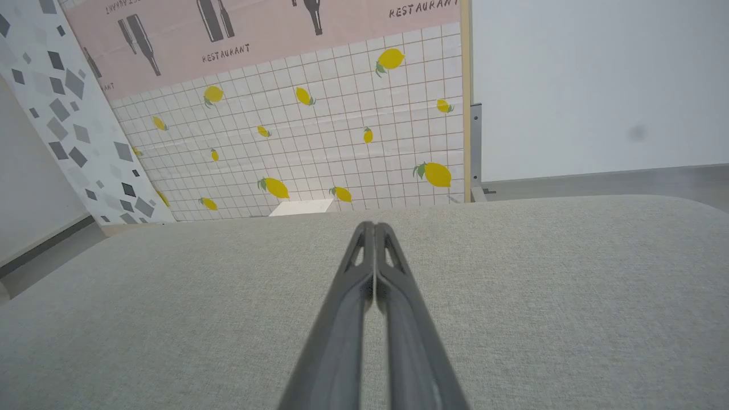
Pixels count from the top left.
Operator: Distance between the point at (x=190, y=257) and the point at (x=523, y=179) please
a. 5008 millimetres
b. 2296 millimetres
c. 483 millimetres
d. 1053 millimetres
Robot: d. 1053 millimetres
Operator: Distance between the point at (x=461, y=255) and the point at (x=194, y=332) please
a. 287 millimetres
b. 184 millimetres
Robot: a. 287 millimetres
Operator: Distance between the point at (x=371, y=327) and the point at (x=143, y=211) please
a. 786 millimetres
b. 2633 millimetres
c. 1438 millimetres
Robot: c. 1438 millimetres
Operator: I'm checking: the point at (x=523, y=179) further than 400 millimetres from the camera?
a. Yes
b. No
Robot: a. Yes
